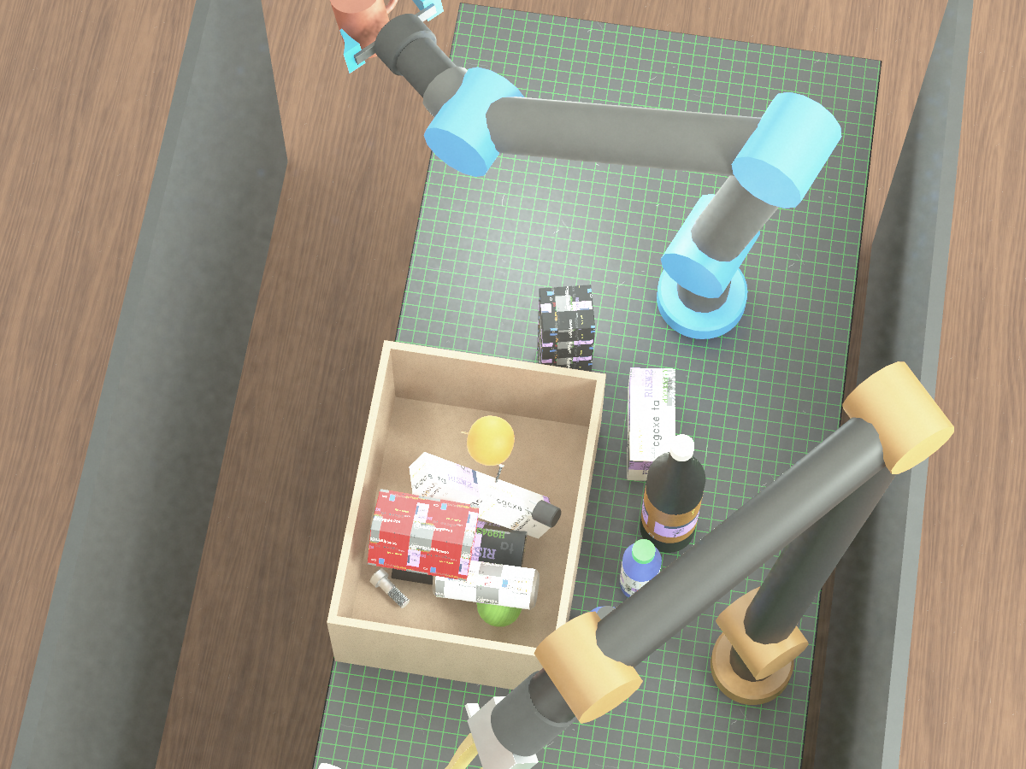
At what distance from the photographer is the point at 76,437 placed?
4.093 m

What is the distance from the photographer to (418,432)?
3.433 metres

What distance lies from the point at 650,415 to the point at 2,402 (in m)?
1.281

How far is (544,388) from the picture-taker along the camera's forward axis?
3.338 metres

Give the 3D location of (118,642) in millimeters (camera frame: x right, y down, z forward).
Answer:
(-550, 360, 3444)

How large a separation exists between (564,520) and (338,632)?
1.251ft

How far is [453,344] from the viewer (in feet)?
11.445

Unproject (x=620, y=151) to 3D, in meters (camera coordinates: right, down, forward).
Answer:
(0.134, -0.292, 3.092)

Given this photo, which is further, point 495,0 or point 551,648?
point 495,0

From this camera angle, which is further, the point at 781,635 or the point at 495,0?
the point at 495,0

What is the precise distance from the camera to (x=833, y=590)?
3.995 metres

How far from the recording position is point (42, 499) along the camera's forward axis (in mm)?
4050

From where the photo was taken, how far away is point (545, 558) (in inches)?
132.33

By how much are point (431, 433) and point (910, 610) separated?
2.468 feet

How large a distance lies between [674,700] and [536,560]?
267mm

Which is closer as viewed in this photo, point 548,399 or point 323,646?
point 548,399

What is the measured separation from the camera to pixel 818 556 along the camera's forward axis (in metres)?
2.892
